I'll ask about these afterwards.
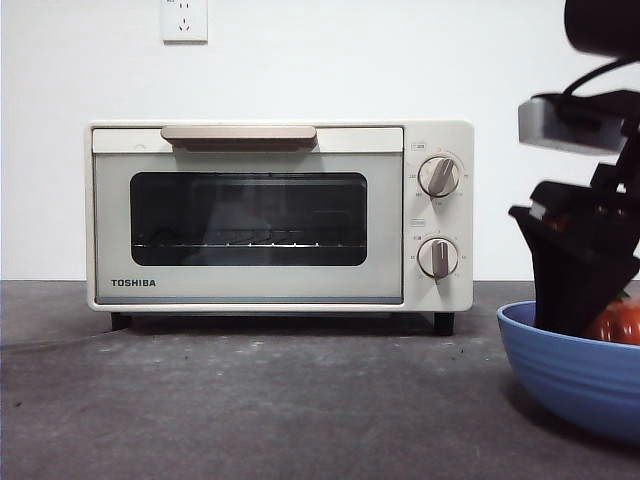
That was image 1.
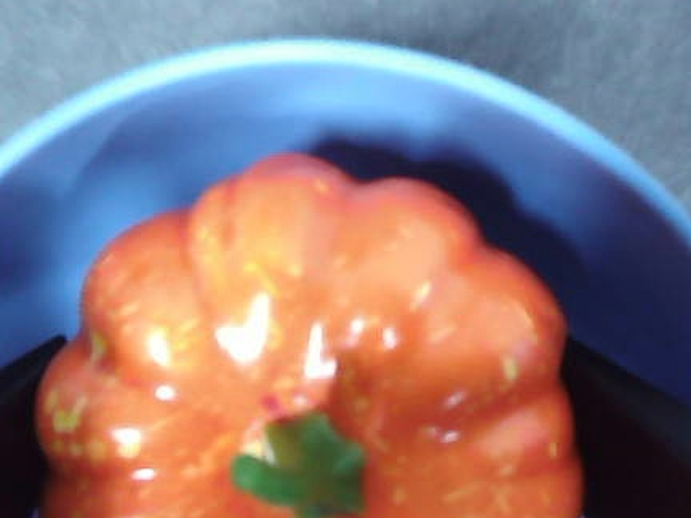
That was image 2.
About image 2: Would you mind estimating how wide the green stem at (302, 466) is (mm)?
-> 14 millimeters
